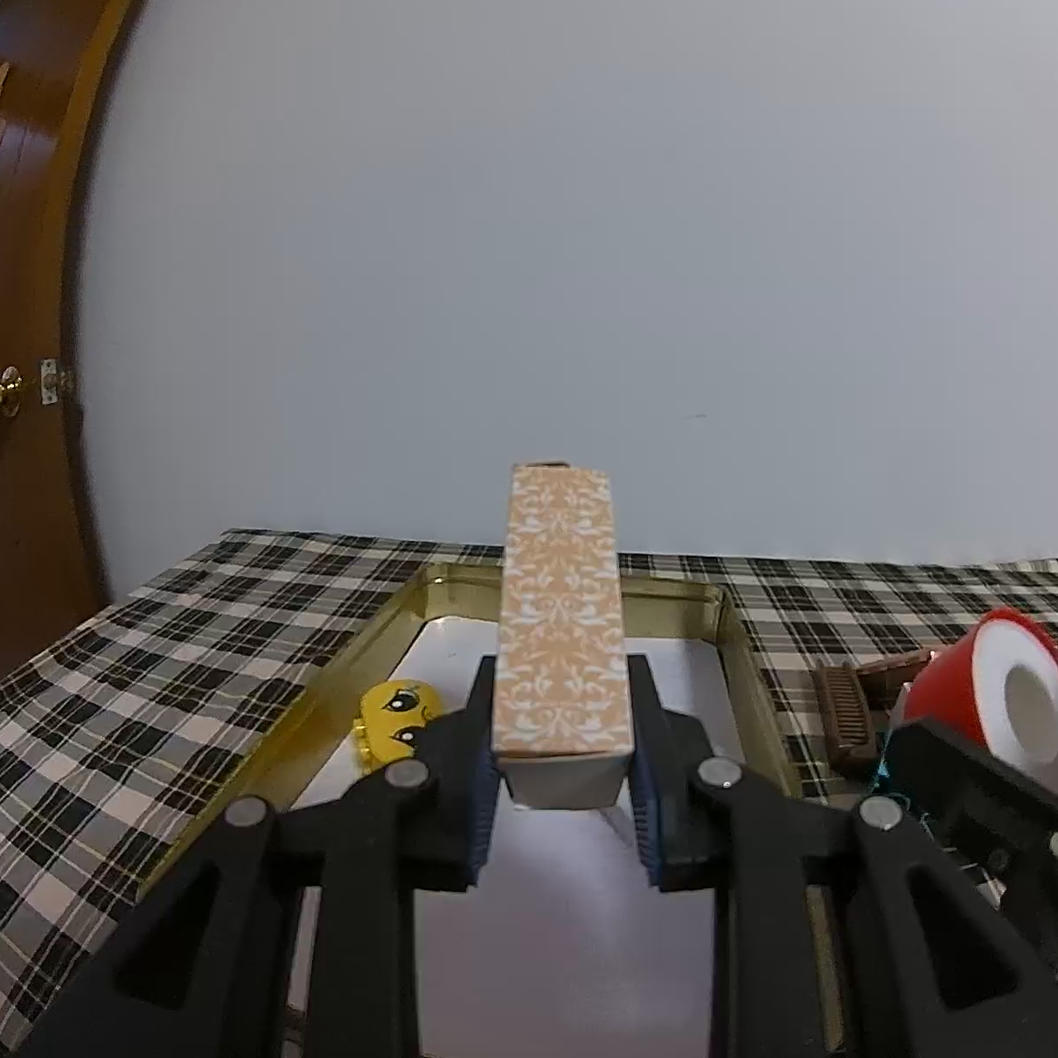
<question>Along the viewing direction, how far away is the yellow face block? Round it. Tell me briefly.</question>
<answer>About 0.21 metres.</answer>
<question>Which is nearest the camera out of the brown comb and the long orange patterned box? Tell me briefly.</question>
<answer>It's the long orange patterned box.</answer>
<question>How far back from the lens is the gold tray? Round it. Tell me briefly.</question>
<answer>0.26 metres from the camera.</answer>
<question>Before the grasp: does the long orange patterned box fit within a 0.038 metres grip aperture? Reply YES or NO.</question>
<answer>YES</answer>
